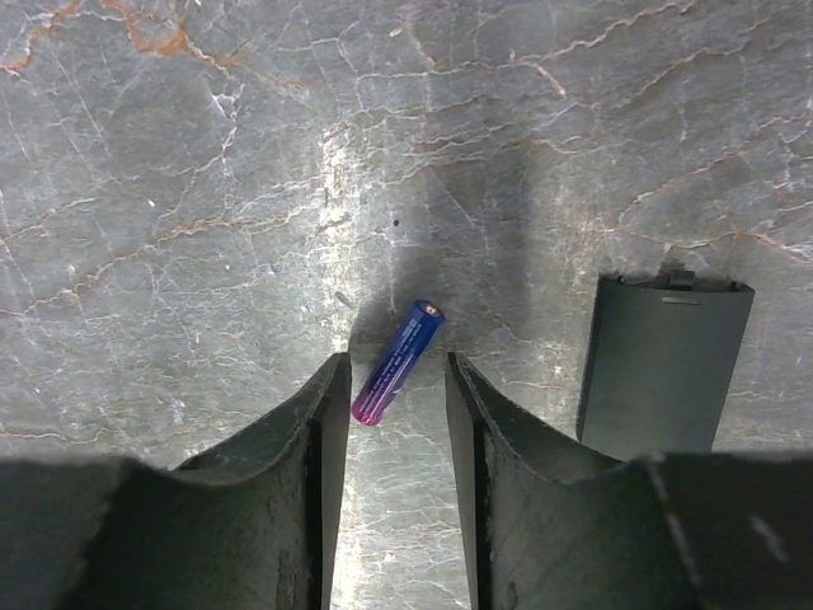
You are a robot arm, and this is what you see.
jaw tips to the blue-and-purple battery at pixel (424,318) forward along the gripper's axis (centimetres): 0.6
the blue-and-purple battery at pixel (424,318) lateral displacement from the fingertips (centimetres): right 0.8
